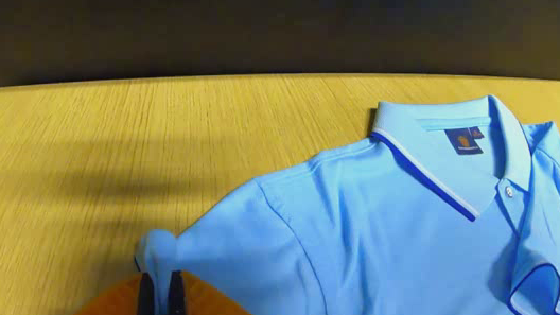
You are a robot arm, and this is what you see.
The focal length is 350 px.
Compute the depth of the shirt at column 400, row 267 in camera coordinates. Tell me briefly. Roughly 0.187 metres.
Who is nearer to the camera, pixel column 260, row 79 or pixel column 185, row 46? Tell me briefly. Going with pixel column 185, row 46.
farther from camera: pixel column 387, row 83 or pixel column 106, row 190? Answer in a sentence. It would be pixel column 387, row 83.
